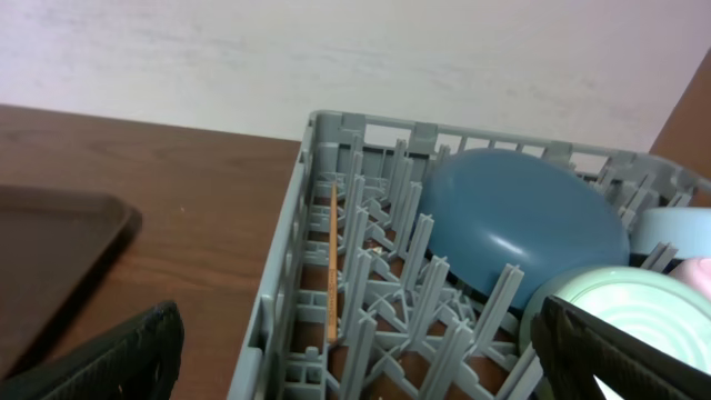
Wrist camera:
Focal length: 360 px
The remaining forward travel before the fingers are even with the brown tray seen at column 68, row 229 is 23 cm.
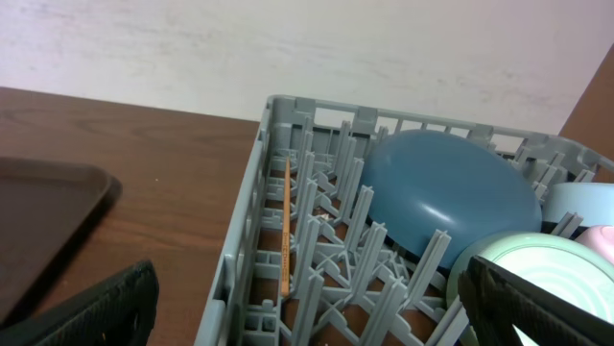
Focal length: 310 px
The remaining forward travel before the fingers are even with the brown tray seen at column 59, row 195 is 23 cm.
